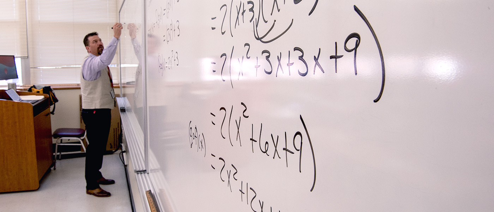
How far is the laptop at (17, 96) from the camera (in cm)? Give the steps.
Edge pixels: (5, 91), (35, 102)
Physical size ≈ 29.6 cm
Size in pixels = sqrt((35 - 5)^2 + (102 - 91)^2) = 32 px
Focal length ≈ 320 px
Depth = focal length * physical size / size in pixels = 320 * 29.6 / 32 = 296.0 cm
